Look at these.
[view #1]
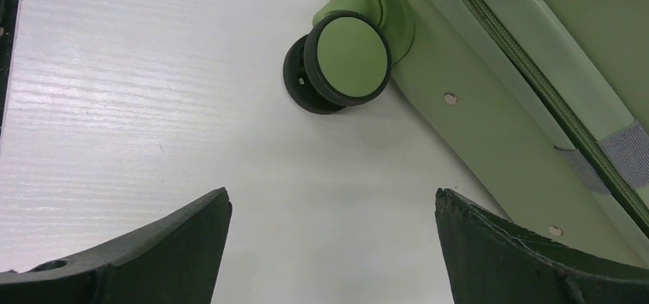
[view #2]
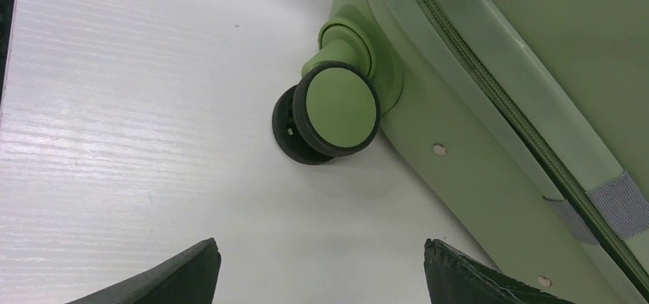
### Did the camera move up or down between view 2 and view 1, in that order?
down

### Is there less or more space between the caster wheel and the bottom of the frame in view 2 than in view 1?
less

